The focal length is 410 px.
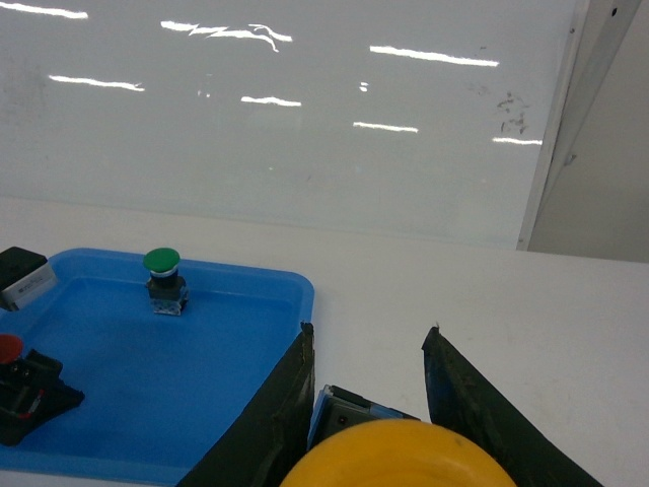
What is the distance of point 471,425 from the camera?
7.2 centimetres

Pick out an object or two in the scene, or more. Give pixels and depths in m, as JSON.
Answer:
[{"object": "yellow button", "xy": [398, 455], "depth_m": 0.061}]

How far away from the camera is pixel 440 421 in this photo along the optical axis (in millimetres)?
86

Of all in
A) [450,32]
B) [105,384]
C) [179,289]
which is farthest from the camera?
[450,32]

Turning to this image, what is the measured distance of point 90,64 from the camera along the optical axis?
1.933ft

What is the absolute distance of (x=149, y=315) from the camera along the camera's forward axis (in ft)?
1.542

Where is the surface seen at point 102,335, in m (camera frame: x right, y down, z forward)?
(-0.248, 0.086, 0.442)

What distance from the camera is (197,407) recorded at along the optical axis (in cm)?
38.6

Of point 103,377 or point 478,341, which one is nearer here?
point 103,377

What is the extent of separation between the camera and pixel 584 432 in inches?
16.24

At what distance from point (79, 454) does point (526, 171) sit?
0.675m

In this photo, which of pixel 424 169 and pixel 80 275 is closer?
pixel 80 275

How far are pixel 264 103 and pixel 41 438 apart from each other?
1.593 feet

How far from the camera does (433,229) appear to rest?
2.228 ft

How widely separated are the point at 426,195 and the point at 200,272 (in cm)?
37.1

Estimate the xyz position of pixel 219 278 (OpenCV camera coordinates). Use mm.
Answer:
(-137, 28, 502)

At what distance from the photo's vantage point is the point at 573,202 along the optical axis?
2.266 ft

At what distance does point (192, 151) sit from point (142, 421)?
411 mm
